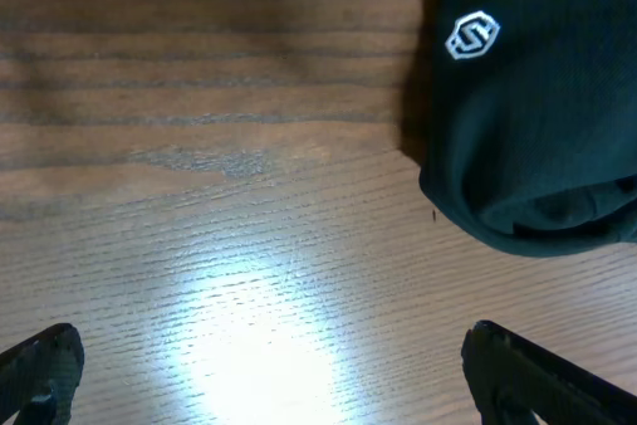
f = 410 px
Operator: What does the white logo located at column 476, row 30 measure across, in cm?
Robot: 1.5 centimetres
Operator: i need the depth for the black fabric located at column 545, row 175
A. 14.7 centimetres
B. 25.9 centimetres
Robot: A
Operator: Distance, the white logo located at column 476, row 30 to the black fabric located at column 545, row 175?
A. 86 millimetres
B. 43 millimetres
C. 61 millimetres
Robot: C
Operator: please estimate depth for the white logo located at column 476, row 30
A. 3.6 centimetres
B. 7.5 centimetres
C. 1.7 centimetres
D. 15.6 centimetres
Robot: D
